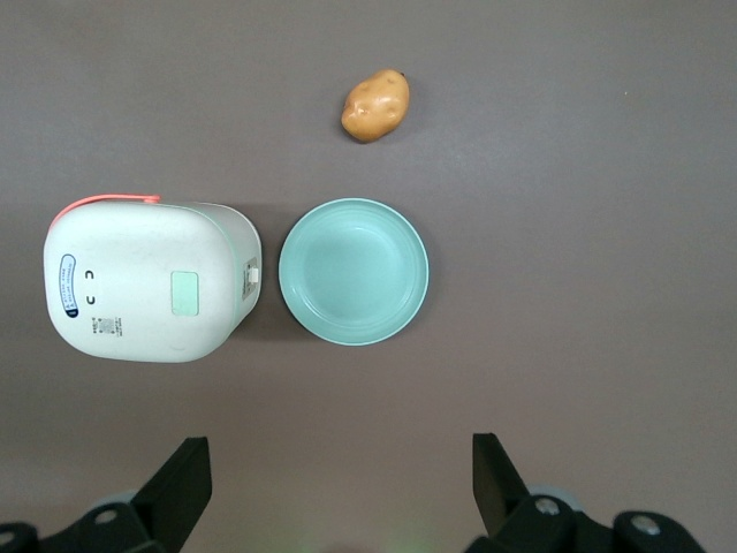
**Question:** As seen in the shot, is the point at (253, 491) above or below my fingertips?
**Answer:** below

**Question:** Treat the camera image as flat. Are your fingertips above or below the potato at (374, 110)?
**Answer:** below

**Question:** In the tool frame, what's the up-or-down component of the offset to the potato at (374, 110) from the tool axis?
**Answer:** 20.1 centimeters up

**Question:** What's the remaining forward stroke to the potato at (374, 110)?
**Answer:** around 39.4 centimeters

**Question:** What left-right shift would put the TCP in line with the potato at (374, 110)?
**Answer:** 0.9 centimeters right

